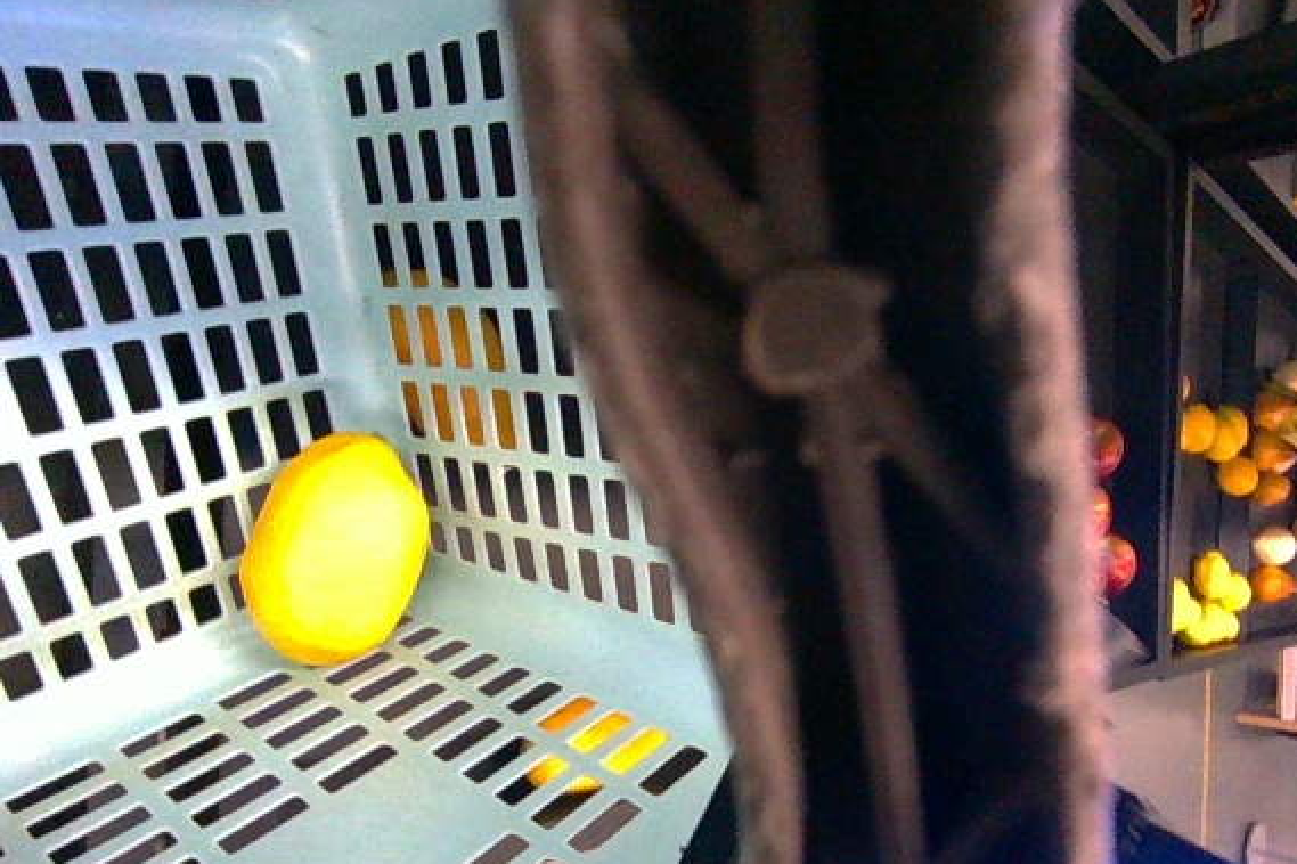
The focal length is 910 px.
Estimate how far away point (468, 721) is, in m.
0.285
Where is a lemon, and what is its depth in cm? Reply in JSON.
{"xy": [333, 548], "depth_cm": 29.8}
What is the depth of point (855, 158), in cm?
7.0
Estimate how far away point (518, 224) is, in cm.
27.5
